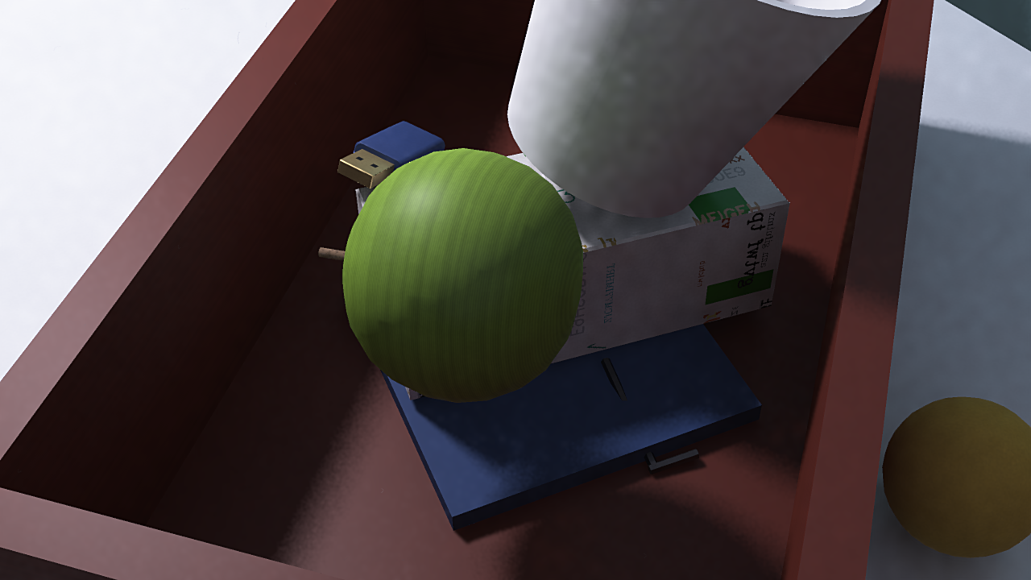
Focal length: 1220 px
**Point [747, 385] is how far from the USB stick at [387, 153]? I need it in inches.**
5.1 inches

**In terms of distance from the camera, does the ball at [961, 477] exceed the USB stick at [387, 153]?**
no

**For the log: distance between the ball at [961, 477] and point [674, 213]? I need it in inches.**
4.2 inches

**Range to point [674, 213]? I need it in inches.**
14.1 inches

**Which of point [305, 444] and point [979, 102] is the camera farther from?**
point [979, 102]

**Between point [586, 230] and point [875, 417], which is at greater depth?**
point [586, 230]

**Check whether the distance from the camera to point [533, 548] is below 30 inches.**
yes

